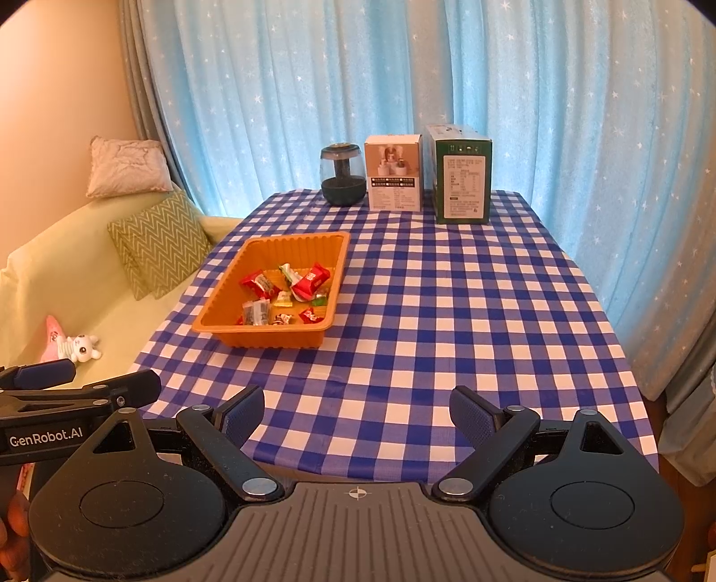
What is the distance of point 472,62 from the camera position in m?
0.75

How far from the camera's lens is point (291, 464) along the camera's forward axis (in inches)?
13.47

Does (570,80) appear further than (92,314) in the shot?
No

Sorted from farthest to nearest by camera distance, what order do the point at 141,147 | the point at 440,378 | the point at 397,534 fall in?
the point at 141,147 > the point at 440,378 > the point at 397,534

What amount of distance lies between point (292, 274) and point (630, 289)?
1.16 m

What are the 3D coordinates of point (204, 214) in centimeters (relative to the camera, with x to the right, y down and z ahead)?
(-79.1, -50.0, 156.5)

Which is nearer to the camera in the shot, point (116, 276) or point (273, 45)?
point (273, 45)

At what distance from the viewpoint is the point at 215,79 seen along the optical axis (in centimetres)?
109.1

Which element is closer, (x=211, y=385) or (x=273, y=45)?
(x=211, y=385)

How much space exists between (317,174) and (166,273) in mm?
758

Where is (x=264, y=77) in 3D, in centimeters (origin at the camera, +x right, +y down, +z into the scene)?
(-34.7, -87.4, 100.2)

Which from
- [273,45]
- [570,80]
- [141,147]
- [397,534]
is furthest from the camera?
[141,147]

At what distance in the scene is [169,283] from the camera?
1.28m

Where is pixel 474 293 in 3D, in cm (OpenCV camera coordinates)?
(20.0, -3.0, 54.9)

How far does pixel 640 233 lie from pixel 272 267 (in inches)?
43.68

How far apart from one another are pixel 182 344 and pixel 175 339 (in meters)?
0.03

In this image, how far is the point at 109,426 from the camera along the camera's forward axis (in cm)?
6.9

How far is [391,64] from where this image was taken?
2.860 ft

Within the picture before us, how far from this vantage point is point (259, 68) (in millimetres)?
974

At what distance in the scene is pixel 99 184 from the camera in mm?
1079

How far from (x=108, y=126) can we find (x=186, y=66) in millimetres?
570

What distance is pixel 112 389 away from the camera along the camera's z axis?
5.13 inches

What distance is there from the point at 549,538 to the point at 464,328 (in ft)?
1.53
